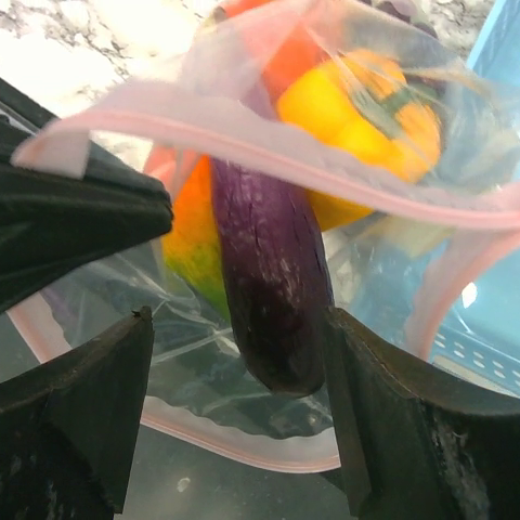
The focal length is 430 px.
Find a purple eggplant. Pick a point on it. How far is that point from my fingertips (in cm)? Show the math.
Where the fingertips would meet: at (239, 318), depth ~ 14.9 cm
Purple eggplant: at (277, 286), depth ~ 15.8 cm
Ahead = object depth - fingertip depth = 15.8 - 14.9 = 0.9 cm
Right of the fingertips ~ 1.4 cm
Down from the fingertips ~ -1.1 cm
Straight-line distance = sqrt(ahead**2 + right**2 + down**2) = sqrt(0.9**2 + 1.4**2 + (-1.1)**2) = 2.0 cm
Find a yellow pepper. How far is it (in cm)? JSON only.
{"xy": [354, 102], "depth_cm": 17.0}
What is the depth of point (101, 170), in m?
0.103
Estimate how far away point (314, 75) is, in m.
0.174
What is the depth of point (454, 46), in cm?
31.2
